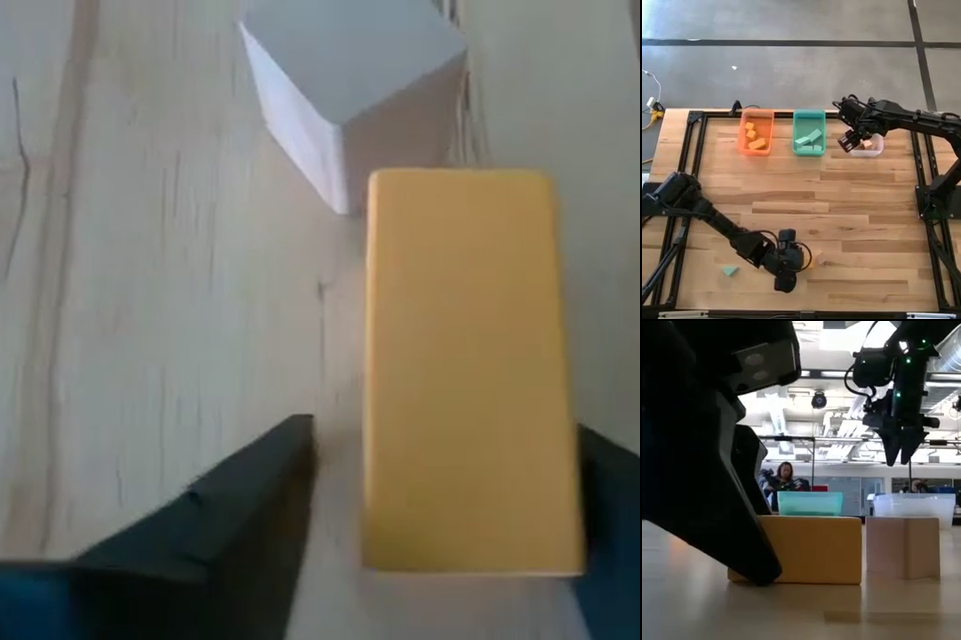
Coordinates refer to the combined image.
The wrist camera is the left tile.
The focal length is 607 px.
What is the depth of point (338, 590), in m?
0.107
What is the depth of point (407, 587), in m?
0.107
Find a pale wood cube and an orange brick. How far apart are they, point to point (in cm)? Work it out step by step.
Pale wood cube: at (347, 85), depth ≈ 9.9 cm
Orange brick: at (471, 365), depth ≈ 8.1 cm
Offset in the image plane ≈ 4.9 cm
Depth offset = 9.9 − 8.1 = 1.8 cm
Distance = √(offset in the image plane² + depth offset²) = √(4.9² + 1.8²) = 5.2 cm
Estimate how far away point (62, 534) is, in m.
0.111
